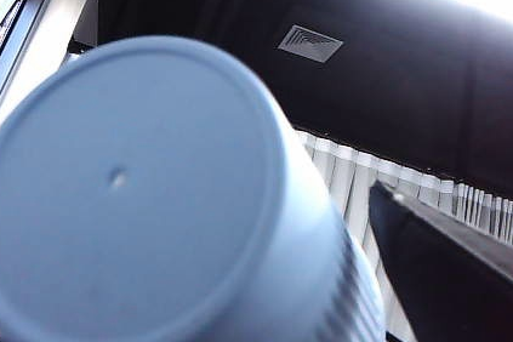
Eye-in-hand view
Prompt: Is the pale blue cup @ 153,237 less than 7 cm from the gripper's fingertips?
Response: yes

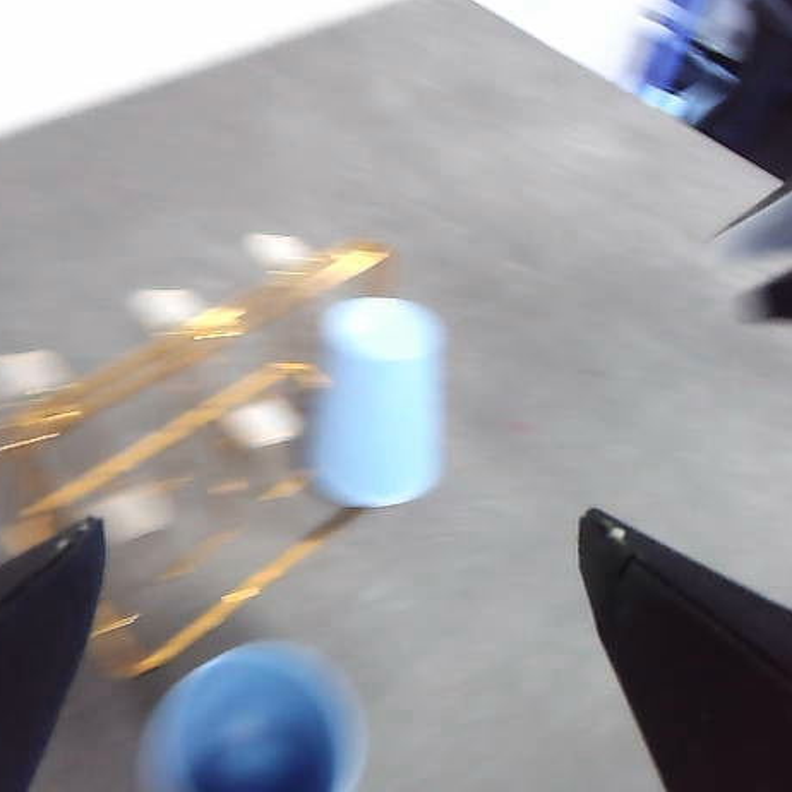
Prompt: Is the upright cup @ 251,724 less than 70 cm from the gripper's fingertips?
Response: yes

